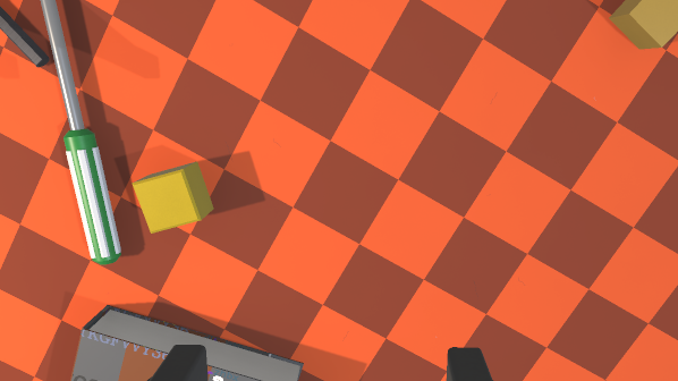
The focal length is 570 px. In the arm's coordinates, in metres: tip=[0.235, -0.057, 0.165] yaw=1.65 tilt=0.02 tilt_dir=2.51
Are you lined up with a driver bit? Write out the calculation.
Driver bit: at (22, 40)
Where the gripper would land: (348, 195)
Error right in the image ~ -0.163 m
Error up in the image ~ 0.079 m
Image right, in the arm's axes = (cos(yaw), sin(yaw)) = (cos(1.65), sin(1.65)) = (-0.079, 0.997)
Image up, in the arm's axes = (-sin(yaw), cos(yaw)) = (-0.997, -0.079)
Move = error right * image right + error up * image up = -0.163 * (-0.079, 0.997) + 0.079 * (-0.997, -0.079) = (-0.066, -0.169) m
Target = tip + move = (0.235, -0.057) + (-0.066, -0.169) = (0.169, -0.226) m
Distance to move = sqrt((-0.066)**2 + (-0.169)**2) = 0.181 m
Lined up (within 0.02 m)? 0.181 >= 0.02, so no
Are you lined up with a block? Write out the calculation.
Block: at (174, 197)
Where the gripper would land: (348, 195)
Error right in the image ~ -0.087 m
Error up in the image ~ 0.004 m
Image right, in the arm's axes = (cos(yaw), sin(yaw)) = (cos(1.65), sin(1.65)) = (-0.079, 0.997)
Image up, in the arm's axes = (-sin(yaw), cos(yaw)) = (-0.997, -0.079)
Move = error right * image right + error up * image up = -0.087 * (-0.079, 0.997) + 0.004 * (-0.997, -0.079) = (0.003, -0.087) m
Target = tip + move = (0.235, -0.057) + (0.003, -0.087) = (0.238, -0.144) m
Distance to move = sqrt(0.003**2 + (-0.087)**2) = 0.087 m
Lined up (within 0.02 m)? 0.087 >= 0.02, so no
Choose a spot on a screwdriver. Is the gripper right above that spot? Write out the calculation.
Screwdriver: at (79, 140)
Where the gripper would land: (348, 195)
Error right in the image ~ -0.137 m
Error up in the image ~ 0.031 m
Image right, in the arm's axes = (cos(yaw), sin(yaw)) = (cos(1.65), sin(1.65)) = (-0.079, 0.997)
Image up, in the arm's axes = (-sin(yaw), cos(yaw)) = (-0.997, -0.079)
Move = error right * image right + error up * image up = -0.137 * (-0.079, 0.997) + 0.031 * (-0.997, -0.079) = (-0.020, -0.139) m
Target = tip + move = (0.235, -0.057) + (-0.020, -0.139) = (0.215, -0.196) m
Distance to move = sqrt((-0.020)**2 + (-0.139)**2) = 0.140 m
Lined up (within 0.02 m)? 0.140 >= 0.02, so no
